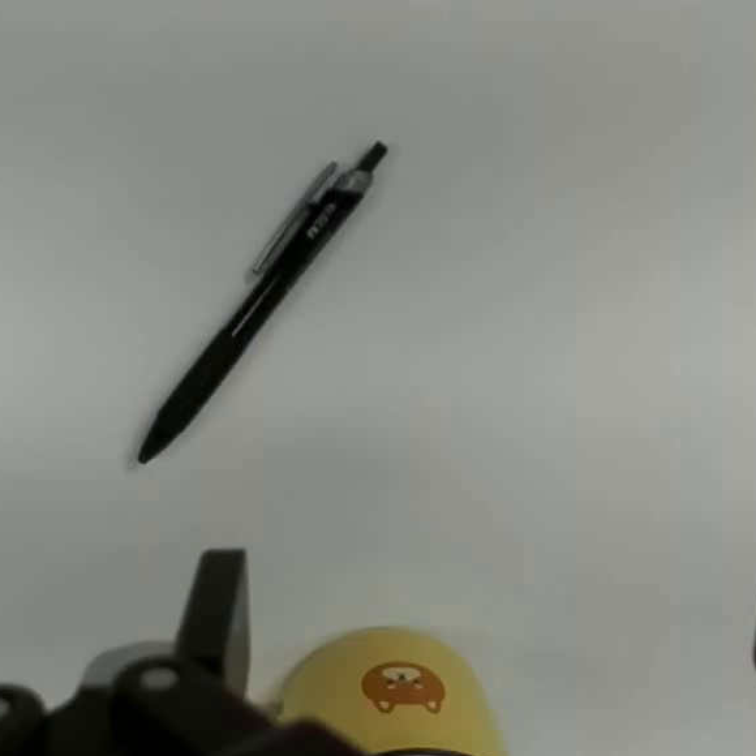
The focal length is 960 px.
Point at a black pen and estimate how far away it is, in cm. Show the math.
Pixel: (317, 217)
Edges: (138, 456), (370, 147)
Apparent size = √((370 − 138)² + (456 − 147)²) = 386 px
True size ≈ 13.5 cm
Depth = focal length × true size ÷ apparent size = 960 × 13.5 ÷ 386 = 33.6 cm
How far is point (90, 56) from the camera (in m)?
0.299
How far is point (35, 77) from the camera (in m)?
0.300
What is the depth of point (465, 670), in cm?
38.0
